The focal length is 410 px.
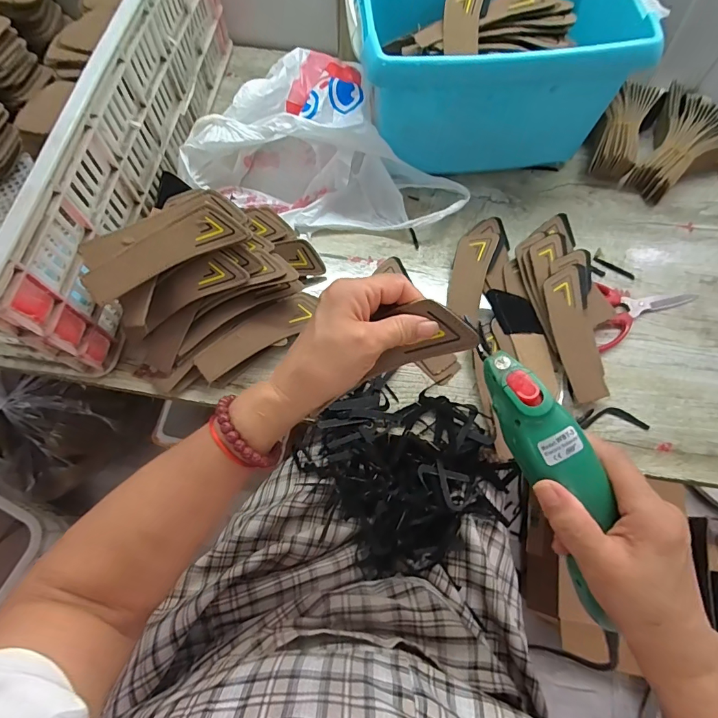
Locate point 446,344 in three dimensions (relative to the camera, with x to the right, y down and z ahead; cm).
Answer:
(6.2, -1.0, 29.0)

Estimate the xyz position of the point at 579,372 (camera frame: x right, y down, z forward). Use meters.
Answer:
(0.249, 0.015, 0.461)

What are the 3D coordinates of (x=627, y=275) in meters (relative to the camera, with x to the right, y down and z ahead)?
(0.347, -0.108, 0.528)

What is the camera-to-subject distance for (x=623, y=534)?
0.24 meters

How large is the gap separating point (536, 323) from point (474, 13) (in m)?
0.37

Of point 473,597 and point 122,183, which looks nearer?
point 473,597

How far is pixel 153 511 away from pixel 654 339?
0.55m

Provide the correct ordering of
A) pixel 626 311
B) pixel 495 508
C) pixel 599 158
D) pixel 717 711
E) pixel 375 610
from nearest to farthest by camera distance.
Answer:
pixel 717 711
pixel 375 610
pixel 495 508
pixel 626 311
pixel 599 158

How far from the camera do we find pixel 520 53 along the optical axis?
0.45 metres

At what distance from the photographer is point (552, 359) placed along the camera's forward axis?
0.47 metres

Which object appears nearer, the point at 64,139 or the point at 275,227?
the point at 64,139

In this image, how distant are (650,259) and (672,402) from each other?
0.648ft

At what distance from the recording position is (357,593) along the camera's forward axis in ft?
1.15

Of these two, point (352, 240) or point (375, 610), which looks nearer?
point (375, 610)

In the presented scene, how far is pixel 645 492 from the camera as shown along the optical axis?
0.24m

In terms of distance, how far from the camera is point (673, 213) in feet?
1.87

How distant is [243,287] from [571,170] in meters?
0.51

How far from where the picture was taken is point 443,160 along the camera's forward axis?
0.59 m

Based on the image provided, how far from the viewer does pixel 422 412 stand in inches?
17.83

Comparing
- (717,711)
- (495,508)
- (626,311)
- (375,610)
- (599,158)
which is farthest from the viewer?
(599,158)

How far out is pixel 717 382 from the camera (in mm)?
478

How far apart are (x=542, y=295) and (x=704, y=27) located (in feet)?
1.61

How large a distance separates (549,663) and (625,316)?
0.75 metres
